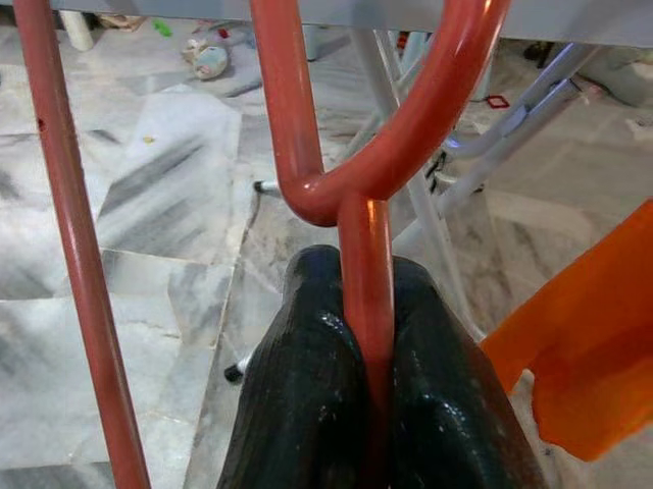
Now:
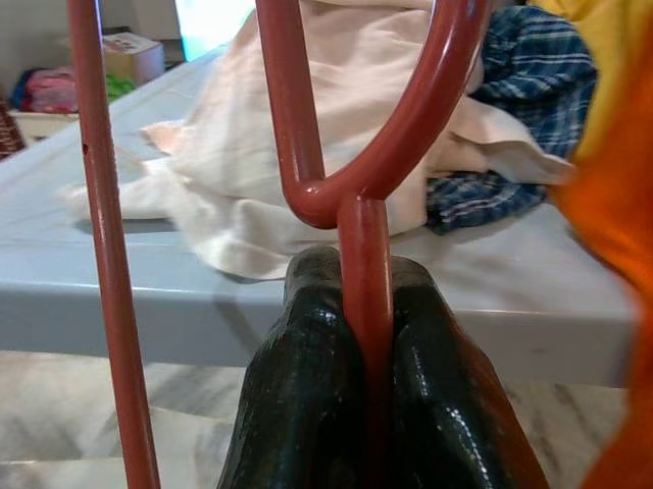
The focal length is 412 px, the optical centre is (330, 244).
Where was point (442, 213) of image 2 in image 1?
out of view
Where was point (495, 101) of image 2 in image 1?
out of view
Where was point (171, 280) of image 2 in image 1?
out of view
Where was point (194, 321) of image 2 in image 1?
out of view
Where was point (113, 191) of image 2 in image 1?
moved
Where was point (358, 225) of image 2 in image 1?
moved
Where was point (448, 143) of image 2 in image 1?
out of view
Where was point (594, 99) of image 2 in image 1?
out of view
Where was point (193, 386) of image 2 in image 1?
[159, 230]
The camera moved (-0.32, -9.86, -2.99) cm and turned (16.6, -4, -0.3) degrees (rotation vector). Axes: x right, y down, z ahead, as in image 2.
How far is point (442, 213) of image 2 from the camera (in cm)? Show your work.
In image 1: out of view, so can't triangulate
Estimated depth ≈ 21.6 cm
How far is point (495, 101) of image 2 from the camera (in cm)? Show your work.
In image 1: out of view, so can't triangulate
Estimated depth ≈ 29.0 cm
